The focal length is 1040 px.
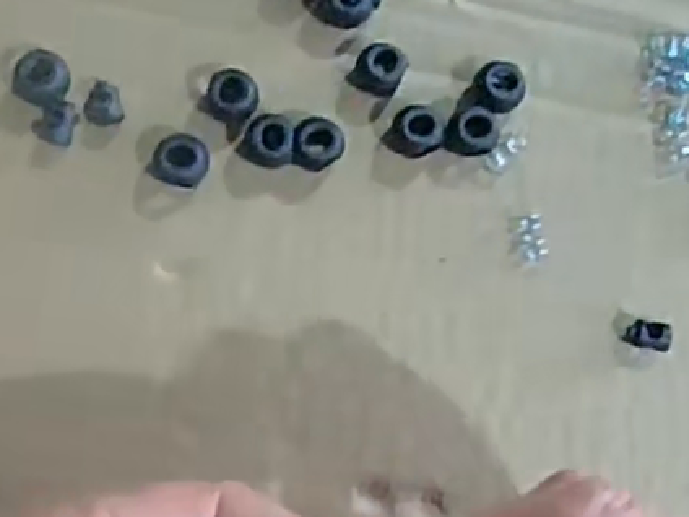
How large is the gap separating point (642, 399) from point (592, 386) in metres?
0.02

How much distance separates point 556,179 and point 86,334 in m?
0.15

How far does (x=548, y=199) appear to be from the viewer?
12.37 inches

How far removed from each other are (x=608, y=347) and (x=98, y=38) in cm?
17.7

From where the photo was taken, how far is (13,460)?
0.939 feet

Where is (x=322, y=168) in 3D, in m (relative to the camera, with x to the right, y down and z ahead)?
(-0.006, -0.027, 0.304)

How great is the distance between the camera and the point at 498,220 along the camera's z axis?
313mm

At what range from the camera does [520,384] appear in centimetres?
30.5

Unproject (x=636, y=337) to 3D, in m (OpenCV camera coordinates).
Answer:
(0.087, 0.023, 0.308)

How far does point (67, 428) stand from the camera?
11.34 inches

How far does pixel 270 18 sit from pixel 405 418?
12.6cm

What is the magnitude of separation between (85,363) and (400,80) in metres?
0.12

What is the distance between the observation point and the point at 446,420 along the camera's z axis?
0.30m

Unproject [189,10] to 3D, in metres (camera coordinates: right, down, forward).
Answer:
(-0.047, -0.074, 0.310)

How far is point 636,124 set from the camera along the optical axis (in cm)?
32.0

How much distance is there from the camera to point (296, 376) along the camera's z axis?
300mm

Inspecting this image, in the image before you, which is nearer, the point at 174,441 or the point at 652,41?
the point at 174,441

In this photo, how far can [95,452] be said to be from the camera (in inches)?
11.29

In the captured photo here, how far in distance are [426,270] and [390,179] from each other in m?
0.03
